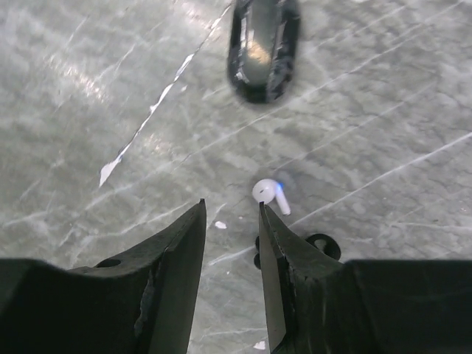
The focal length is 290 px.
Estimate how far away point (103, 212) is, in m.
0.208
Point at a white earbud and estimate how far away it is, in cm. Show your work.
Position in the image: (268, 189)
Edge pixels: (254, 185), (287, 201)
Apparent span = sqrt((287 - 254)^2 + (201 - 185)^2) = 37 px
Actual span: about 2.5 cm
Distance from the camera = focal length * actual span / apparent span = 290 * 2.5 / 37 = 19.6 cm
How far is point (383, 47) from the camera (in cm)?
18.1
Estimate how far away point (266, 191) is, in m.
0.200
